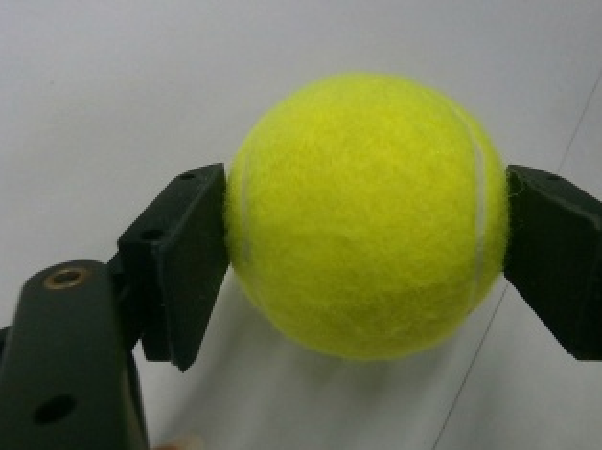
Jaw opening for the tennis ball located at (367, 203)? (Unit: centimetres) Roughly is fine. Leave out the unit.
6

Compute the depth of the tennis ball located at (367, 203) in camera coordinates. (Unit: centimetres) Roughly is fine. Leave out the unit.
8

